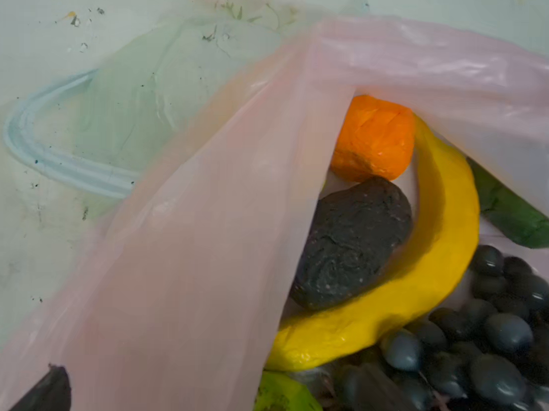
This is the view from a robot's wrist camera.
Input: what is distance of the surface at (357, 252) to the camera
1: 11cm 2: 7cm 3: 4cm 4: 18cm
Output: 4
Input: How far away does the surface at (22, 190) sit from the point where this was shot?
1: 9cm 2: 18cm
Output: 2
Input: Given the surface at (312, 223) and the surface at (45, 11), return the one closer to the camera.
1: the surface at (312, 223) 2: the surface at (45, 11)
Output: 1
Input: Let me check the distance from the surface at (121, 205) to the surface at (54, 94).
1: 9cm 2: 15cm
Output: 1
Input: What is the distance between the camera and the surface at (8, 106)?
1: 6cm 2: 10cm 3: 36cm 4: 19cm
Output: 4
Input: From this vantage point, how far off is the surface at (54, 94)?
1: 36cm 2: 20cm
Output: 2
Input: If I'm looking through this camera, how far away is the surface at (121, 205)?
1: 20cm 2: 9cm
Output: 1
